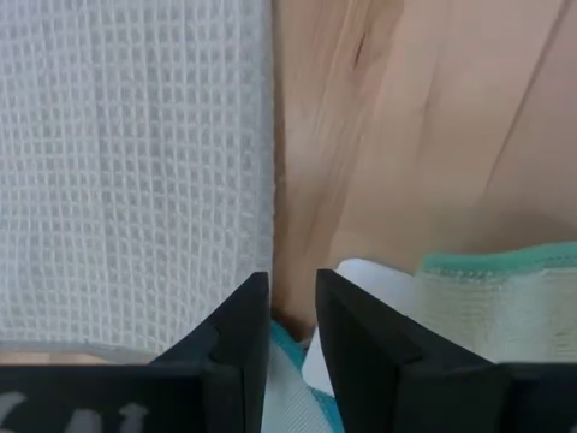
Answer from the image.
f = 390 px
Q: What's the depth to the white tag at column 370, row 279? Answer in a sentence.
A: The white tag at column 370, row 279 has a depth from the camera of 0.149 m.
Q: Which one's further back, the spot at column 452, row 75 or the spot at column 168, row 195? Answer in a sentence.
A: In this photo, of the spot at column 452, row 75 and the spot at column 168, row 195, the more distant one is the spot at column 168, row 195.
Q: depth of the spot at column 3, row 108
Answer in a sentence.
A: The distance between the camera and the spot at column 3, row 108 comes out to 0.186 m.
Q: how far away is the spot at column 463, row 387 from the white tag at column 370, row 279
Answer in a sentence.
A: The Euclidean distance from the white tag at column 370, row 279 to the spot at column 463, row 387 measures 0.106 m.
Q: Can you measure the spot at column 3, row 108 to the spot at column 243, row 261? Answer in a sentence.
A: The spot at column 3, row 108 and the spot at column 243, row 261 are 0.148 m apart.
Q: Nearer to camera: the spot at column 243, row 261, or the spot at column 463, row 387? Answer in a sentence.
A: Out of the spot at column 243, row 261 and the spot at column 463, row 387, closest to the camera is the spot at column 463, row 387.
